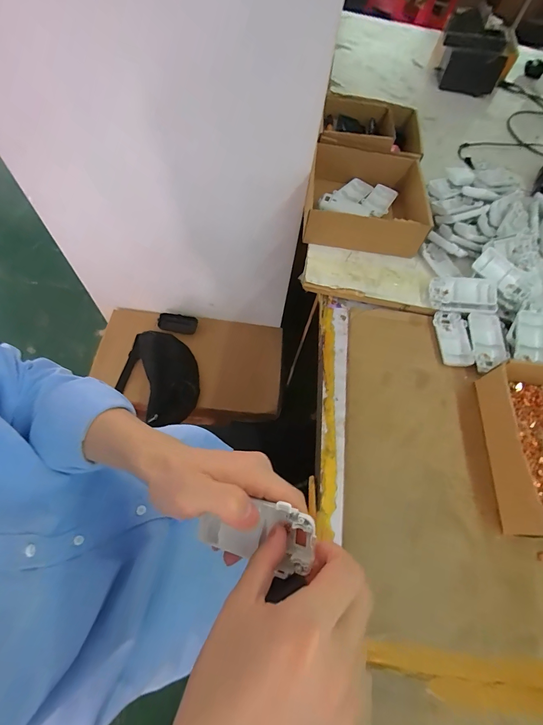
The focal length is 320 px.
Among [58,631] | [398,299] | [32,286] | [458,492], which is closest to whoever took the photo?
[58,631]

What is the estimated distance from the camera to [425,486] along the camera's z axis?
1.359ft

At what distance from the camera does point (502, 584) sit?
36.3 cm

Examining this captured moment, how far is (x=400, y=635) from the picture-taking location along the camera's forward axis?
1.101ft

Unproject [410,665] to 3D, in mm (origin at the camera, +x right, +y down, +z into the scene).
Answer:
(140, 304, 326)

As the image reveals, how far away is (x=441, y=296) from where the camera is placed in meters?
0.52

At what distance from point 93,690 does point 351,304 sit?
1.891ft

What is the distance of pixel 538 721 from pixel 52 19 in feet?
3.12

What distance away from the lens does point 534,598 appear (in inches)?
14.16

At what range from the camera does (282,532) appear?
9.29 inches

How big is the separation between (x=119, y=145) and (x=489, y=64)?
0.93 m

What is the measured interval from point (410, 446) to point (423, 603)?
17.3 centimetres

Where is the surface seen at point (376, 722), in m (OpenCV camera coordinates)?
(0.099, 0.338, 0.305)

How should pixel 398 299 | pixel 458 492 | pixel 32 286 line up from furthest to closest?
pixel 32 286 → pixel 398 299 → pixel 458 492

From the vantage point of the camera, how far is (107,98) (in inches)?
18.98

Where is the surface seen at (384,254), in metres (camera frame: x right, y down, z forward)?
(0.198, -0.189, 0.569)

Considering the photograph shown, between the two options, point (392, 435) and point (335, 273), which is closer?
point (392, 435)

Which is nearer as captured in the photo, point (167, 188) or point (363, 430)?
point (363, 430)

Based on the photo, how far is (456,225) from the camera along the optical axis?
55.8 cm

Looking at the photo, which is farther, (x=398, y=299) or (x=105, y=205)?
(x=105, y=205)

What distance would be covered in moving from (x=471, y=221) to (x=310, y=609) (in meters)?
0.66

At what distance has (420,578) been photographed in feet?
1.19

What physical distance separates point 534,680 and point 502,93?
47.66 inches
